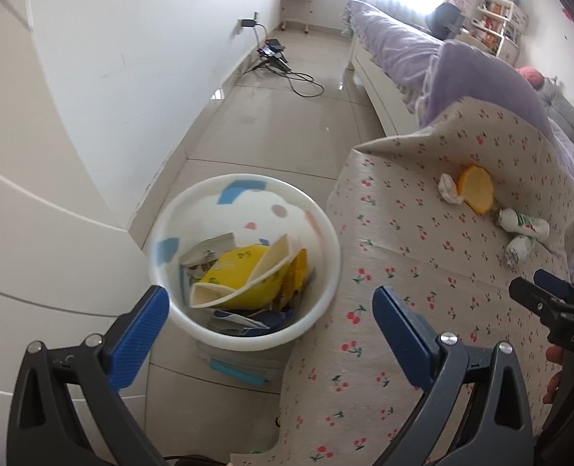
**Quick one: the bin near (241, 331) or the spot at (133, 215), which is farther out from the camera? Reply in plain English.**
Of the pair the spot at (133, 215) and the bin near (241, 331), the one farther out is the spot at (133, 215).

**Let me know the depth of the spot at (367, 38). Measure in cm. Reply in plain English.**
Looking through the camera, the spot at (367, 38) is about 76.7 cm away.

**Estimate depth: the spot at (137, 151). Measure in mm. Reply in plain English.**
In camera coordinates, the spot at (137, 151) has a depth of 440 mm.

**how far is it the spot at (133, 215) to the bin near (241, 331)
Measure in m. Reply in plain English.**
The straight-line distance between the spot at (133, 215) and the bin near (241, 331) is 0.415 m.

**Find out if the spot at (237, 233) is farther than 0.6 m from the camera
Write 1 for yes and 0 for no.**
0

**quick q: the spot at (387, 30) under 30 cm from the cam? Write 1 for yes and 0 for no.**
0

